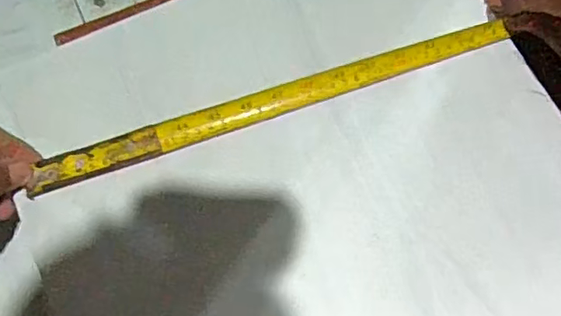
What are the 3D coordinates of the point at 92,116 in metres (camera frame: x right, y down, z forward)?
(-0.147, -0.032, 0.417)

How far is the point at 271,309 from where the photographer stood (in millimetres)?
375

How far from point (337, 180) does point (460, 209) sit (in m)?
0.093

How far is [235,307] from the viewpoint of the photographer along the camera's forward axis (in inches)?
14.73

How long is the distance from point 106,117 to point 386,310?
0.840ft

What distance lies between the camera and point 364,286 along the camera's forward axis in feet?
1.246

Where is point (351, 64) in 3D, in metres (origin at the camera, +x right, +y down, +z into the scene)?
(0.055, -0.072, 0.416)

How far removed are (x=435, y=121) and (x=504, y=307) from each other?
0.475ft

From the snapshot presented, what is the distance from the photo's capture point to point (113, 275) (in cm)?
37.9

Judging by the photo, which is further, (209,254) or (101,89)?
(101,89)

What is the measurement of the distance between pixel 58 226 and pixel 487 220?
0.315 meters

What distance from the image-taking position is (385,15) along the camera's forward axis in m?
0.441

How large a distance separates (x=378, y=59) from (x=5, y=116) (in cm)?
28.9

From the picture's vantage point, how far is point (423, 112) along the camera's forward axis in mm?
417

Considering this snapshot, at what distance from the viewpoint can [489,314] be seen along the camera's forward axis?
0.376 metres

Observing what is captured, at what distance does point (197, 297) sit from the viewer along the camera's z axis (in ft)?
1.234

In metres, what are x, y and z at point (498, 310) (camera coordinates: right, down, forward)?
(0.154, 0.108, 0.377)

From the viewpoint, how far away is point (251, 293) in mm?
378

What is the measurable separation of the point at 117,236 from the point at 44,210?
0.195 feet
